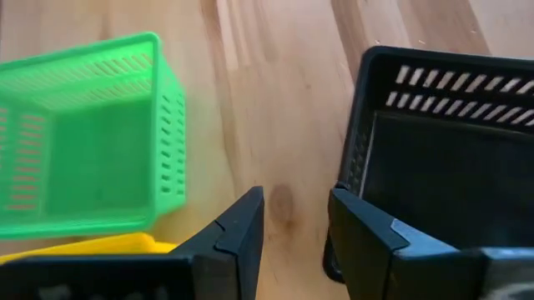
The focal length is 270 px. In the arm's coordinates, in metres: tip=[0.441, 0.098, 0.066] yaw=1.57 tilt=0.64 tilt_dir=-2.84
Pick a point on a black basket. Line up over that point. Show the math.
Black basket: at (442, 150)
Going straight down, the gripper lands at: (312, 203)
Offset right in the image ≈ 0.080 m
Offset up in the image ≈ 0.031 m
Image right, in the arm's axes = (cos(yaw), sin(yaw)) = (cos(1.57), sin(1.57)) = (0.001, 1.000)
Image up, in the arm's axes = (-sin(yaw), cos(yaw)) = (-1.000, 0.001)
Move = offset right × image right + offset up × image up = 0.080 × (0.001, 1.000) + 0.031 × (-1.000, 0.001) = (-0.031, 0.080) m
Target = tip + move = (0.441, 0.098) + (-0.031, 0.080) = (0.410, 0.178) m
Distance to move = √((-0.031)² + 0.080²) = 0.086 m
Lined up before moving (within 0.02 m)? 0.086 ≥ 0.02, so no
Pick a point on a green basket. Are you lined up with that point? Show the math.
Green basket: at (93, 134)
Going straight down, the gripper lands at: (312, 203)
Offset right in the image ≈ -0.172 m
Offset up in the image ≈ 0.056 m
Image right, in the arm's axes = (cos(yaw), sin(yaw)) = (cos(1.57), sin(1.57)) = (0.001, 1.000)
Image up, in the arm's axes = (-sin(yaw), cos(yaw)) = (-1.000, 0.001)
Move = offset right × image right + offset up × image up = -0.172 × (0.001, 1.000) + 0.056 × (-1.000, 0.001) = (-0.056, -0.172) m
Target = tip + move = (0.441, 0.098) + (-0.056, -0.172) = (0.385, -0.074) m
Distance to move = √((-0.056)² + (-0.172)²) = 0.181 m
Lined up (within 0.02 m)? 0.181 ≥ 0.02, so no
